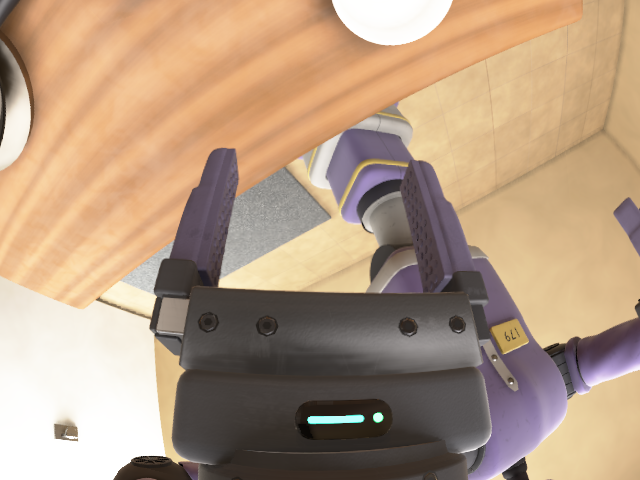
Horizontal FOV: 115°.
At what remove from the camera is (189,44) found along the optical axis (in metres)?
0.226

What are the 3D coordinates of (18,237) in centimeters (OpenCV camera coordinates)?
(-44.0, -0.4, 31.8)

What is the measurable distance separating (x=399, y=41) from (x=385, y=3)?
0.044m

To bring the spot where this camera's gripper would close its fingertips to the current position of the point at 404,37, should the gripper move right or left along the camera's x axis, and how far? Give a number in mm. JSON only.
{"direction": "right", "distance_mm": 72}

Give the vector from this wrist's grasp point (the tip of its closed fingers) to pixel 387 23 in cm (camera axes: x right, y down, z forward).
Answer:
(6.0, -16.6, 11.1)

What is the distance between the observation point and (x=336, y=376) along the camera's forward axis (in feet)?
0.202

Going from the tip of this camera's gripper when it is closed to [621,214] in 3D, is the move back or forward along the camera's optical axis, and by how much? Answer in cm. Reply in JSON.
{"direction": "forward", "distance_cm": 2.2}

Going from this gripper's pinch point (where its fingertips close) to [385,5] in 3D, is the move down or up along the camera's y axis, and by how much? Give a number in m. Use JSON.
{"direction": "up", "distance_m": 0.182}

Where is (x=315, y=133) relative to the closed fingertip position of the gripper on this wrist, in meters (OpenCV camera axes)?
(-0.006, -0.091, 0.220)

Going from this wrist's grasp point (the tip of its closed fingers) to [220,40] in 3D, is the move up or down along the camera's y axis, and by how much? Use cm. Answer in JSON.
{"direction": "up", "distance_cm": 14.5}

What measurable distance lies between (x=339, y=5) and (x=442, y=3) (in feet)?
0.312

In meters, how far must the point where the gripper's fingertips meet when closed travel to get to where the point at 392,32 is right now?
0.198

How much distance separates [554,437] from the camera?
1259 mm

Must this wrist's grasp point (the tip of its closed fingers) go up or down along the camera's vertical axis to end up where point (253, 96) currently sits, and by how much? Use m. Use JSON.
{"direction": "up", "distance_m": 0.112}

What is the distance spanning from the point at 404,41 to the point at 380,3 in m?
0.045

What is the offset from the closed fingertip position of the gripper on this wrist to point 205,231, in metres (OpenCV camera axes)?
(-0.036, 0.027, -0.035)

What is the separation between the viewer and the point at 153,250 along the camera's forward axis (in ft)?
1.416

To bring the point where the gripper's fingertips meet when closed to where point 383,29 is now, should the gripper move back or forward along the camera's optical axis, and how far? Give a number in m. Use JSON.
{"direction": "forward", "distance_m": 0.109}

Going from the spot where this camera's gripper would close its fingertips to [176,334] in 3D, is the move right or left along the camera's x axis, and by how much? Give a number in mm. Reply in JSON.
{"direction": "left", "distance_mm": 37}

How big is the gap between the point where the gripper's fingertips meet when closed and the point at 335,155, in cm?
52.1
